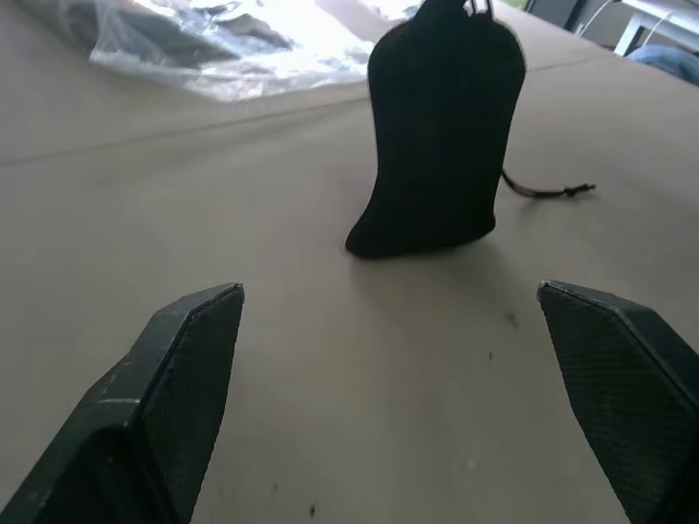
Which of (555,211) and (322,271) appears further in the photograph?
(555,211)

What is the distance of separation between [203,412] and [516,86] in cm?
18.3

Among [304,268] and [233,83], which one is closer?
[304,268]

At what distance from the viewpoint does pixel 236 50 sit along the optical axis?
0.309m

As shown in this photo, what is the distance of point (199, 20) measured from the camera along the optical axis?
31.6 cm

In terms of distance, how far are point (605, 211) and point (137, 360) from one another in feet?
1.027

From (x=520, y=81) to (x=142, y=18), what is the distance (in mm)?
236

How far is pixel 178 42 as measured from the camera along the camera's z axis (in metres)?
0.282

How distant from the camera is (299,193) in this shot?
0.240 meters

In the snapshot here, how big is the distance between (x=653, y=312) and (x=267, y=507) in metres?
0.103

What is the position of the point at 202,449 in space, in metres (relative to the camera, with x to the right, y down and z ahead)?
(-0.024, 0.030, 0.070)

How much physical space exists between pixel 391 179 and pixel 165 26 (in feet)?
0.645

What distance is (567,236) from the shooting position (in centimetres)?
26.3

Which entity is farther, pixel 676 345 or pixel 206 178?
pixel 206 178

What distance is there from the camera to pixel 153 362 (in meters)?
0.064

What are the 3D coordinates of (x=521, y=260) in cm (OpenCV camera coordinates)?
(9.5, -0.2, 23.8)

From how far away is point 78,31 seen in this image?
0.296m

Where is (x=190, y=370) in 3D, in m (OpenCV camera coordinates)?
(-0.026, 0.017, 0.069)

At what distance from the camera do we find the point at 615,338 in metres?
0.073

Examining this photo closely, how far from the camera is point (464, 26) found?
171mm

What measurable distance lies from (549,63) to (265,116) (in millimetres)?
392

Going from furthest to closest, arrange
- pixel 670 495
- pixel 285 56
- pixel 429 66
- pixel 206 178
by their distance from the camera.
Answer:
pixel 285 56, pixel 206 178, pixel 429 66, pixel 670 495

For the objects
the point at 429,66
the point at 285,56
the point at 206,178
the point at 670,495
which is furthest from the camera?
the point at 285,56
